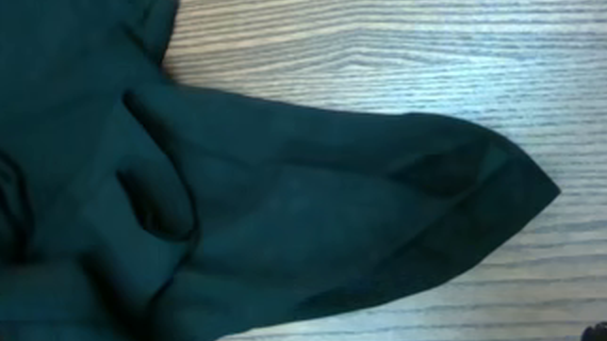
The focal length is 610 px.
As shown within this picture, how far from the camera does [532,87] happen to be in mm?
315

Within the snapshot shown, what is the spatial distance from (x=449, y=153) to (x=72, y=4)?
0.249 m

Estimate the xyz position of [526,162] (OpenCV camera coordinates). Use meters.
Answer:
(0.112, -0.004, 0.311)

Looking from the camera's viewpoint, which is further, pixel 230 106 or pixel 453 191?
pixel 230 106

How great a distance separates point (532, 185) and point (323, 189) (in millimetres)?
107

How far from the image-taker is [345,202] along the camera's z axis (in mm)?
328

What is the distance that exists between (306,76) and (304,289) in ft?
0.385

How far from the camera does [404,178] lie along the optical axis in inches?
12.76

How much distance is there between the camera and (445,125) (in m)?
0.323

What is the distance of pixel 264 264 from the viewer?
337mm

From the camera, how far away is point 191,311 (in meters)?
0.341

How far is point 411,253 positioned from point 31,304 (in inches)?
7.65

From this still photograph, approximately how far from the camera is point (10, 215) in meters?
0.382

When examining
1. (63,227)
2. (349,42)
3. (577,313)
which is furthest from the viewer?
(63,227)

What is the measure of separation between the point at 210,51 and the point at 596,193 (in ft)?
0.734

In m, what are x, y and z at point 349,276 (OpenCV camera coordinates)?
(0.024, 0.055, 0.325)

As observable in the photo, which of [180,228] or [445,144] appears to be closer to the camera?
[445,144]

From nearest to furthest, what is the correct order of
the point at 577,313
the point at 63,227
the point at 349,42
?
the point at 577,313, the point at 349,42, the point at 63,227

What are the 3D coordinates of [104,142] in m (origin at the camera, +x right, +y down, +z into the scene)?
(-0.122, -0.018, 0.370)

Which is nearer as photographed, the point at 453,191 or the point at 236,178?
the point at 453,191

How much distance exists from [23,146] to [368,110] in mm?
225

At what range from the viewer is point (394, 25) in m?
0.332

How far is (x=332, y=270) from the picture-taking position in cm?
32.7
